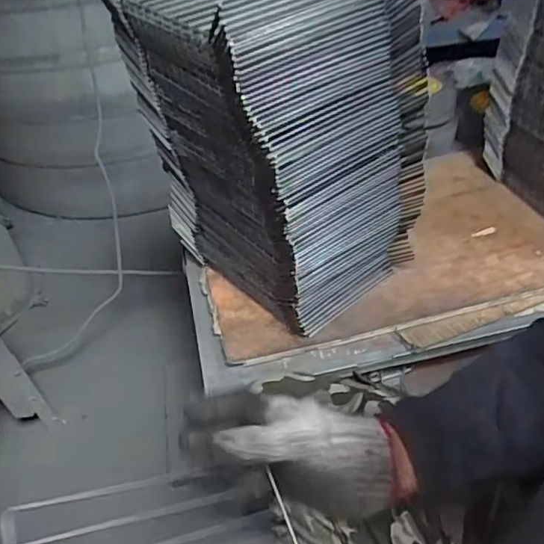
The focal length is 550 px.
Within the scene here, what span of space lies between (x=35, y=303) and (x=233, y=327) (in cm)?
96.5

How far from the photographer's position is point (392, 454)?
0.401 metres

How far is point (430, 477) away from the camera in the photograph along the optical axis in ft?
1.360

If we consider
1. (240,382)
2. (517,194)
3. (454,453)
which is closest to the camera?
(454,453)

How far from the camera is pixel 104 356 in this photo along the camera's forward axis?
1.319 m

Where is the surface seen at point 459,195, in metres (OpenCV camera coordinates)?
(0.331, -0.134, 0.982)

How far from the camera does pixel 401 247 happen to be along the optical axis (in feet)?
2.679

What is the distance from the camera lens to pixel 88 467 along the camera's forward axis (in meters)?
1.223

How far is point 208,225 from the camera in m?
0.795

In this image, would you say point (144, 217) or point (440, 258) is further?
point (144, 217)

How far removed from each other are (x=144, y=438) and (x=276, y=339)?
691 mm

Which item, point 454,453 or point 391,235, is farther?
point 391,235

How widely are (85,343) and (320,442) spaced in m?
1.076

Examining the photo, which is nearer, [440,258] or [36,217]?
[440,258]

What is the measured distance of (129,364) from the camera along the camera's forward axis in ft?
4.324

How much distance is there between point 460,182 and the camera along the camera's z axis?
1015 mm

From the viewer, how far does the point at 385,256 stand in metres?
0.812

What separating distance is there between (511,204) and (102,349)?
960 mm

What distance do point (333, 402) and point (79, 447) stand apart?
0.838 m

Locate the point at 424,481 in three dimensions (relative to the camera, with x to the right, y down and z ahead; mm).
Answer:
(117, 161, 415)

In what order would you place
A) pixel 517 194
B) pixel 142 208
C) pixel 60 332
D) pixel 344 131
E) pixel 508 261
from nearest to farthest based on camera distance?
pixel 344 131, pixel 508 261, pixel 517 194, pixel 60 332, pixel 142 208

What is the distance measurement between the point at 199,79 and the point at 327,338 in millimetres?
367

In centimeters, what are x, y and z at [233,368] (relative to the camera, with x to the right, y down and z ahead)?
(-5.1, 12.9, 72.0)
